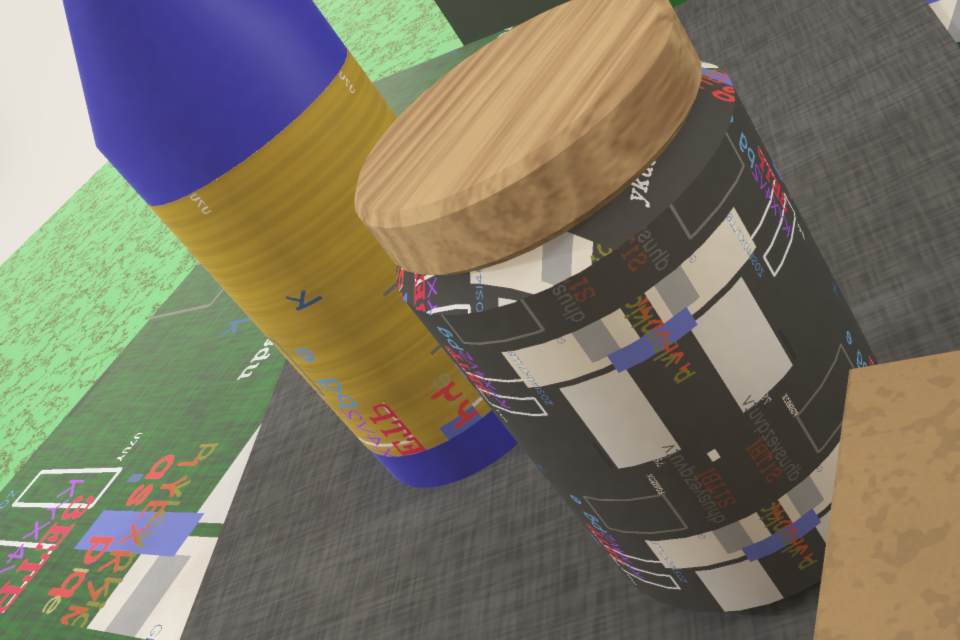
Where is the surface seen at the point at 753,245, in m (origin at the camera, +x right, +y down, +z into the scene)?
(0.047, -0.013, 0.181)

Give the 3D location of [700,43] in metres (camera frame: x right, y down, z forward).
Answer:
(0.095, -0.119, 0.452)

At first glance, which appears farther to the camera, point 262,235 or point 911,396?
point 262,235

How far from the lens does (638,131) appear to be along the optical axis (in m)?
0.167

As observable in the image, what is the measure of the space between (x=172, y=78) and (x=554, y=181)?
12.5cm

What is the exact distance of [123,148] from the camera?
261 millimetres

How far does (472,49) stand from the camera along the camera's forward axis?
642 millimetres

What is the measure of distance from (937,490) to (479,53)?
0.125 metres

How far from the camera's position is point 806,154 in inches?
13.40

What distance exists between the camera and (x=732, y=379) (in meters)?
0.185

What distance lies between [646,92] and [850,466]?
65 millimetres

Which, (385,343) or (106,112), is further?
(385,343)

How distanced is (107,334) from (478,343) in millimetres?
3035

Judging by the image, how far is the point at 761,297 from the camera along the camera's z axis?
0.183m

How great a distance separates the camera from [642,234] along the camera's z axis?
0.555ft

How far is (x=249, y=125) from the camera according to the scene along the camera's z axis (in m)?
0.255
